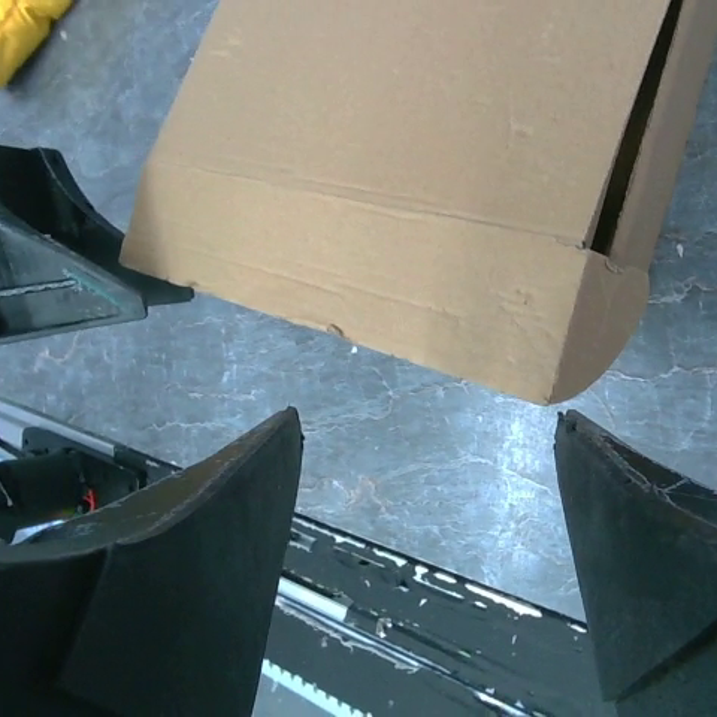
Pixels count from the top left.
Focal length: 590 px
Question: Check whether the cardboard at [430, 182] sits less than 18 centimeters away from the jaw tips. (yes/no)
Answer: Yes.

